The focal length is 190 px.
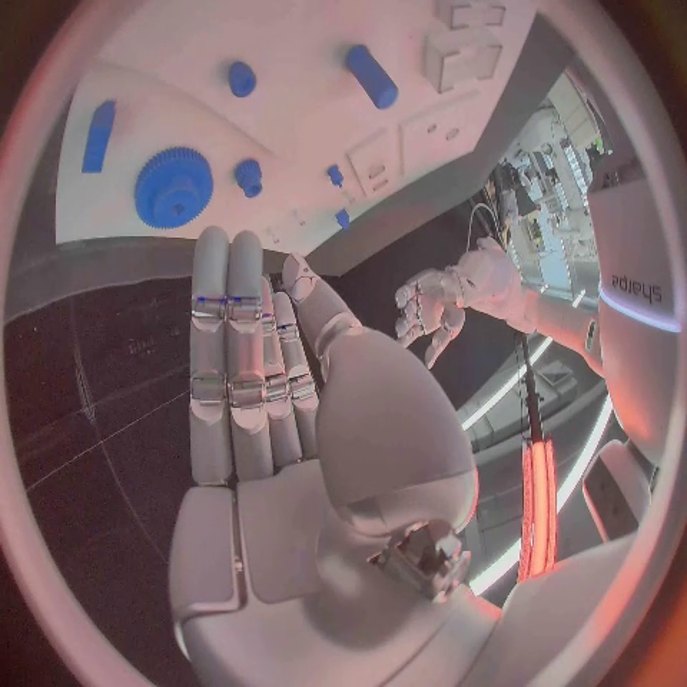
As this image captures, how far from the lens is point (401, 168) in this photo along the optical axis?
0.232 metres

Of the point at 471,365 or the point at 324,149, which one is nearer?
the point at 324,149

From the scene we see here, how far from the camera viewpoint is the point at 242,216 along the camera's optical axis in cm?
18.2

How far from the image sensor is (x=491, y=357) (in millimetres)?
1255

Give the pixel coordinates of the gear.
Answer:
(172, 188)

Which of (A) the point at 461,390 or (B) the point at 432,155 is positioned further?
(A) the point at 461,390

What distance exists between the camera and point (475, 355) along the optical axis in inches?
48.73

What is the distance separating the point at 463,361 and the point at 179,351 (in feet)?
5.387

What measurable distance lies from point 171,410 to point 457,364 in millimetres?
1608

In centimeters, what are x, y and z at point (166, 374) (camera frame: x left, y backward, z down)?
(59.5, -51.3, 8.7)

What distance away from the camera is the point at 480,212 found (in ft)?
1.978

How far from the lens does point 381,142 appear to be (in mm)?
166

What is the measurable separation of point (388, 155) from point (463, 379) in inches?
56.21

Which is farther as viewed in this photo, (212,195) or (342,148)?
(342,148)

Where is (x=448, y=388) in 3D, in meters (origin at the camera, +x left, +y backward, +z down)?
(-0.796, -1.225, 0.260)

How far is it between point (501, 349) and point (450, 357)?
57.4cm

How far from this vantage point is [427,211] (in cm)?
50.6

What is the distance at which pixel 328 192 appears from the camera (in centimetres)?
23.0
